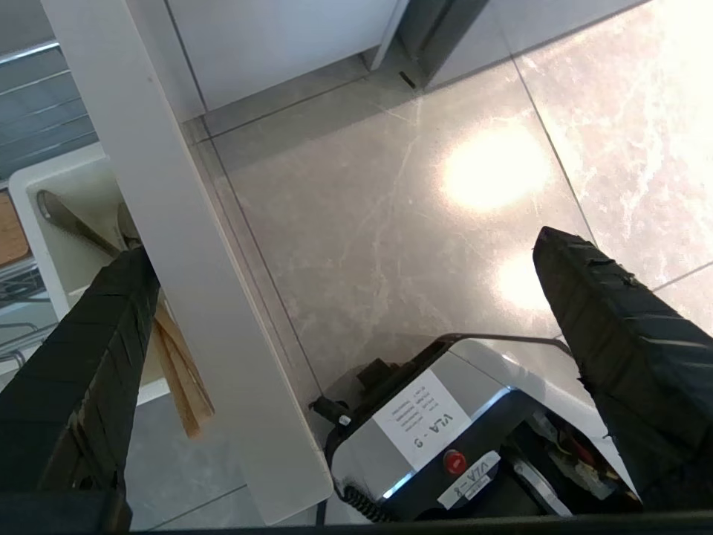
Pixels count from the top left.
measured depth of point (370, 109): 90.0 centimetres
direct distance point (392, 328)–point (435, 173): 30.2 centimetres
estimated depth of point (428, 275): 91.4 centimetres
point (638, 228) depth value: 98.5 centimetres
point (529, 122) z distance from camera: 96.3 centimetres
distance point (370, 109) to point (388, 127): 4.6 centimetres
